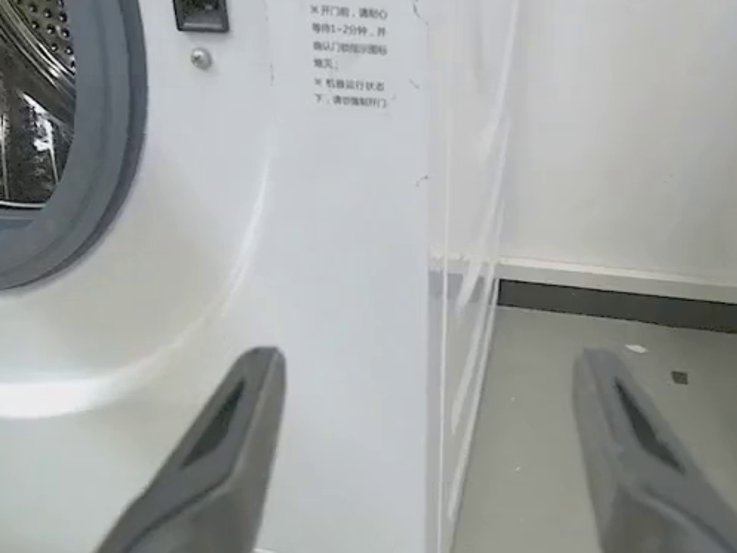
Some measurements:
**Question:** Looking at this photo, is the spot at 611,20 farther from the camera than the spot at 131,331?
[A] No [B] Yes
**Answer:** B

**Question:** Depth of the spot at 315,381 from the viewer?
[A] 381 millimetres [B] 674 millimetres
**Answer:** A

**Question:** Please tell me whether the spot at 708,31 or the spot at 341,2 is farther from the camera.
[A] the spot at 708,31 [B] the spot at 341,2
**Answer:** A

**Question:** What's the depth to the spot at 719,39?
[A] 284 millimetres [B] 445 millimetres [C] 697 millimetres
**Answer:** C

